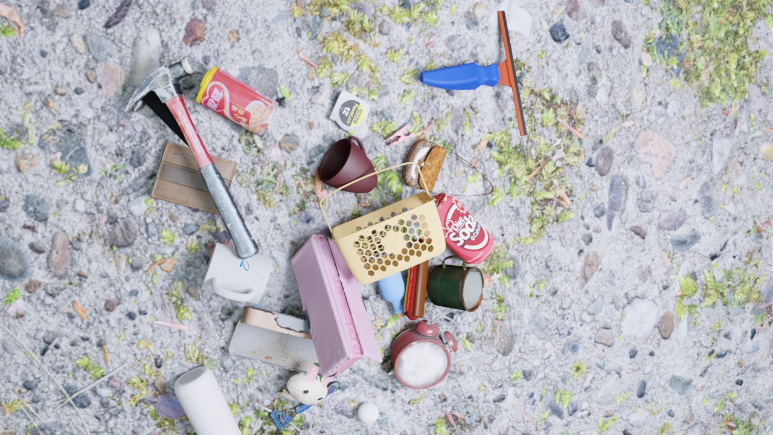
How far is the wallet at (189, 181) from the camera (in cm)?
94.0
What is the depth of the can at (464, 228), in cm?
105.9
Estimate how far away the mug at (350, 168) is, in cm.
99.4
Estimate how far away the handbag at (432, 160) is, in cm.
106.4
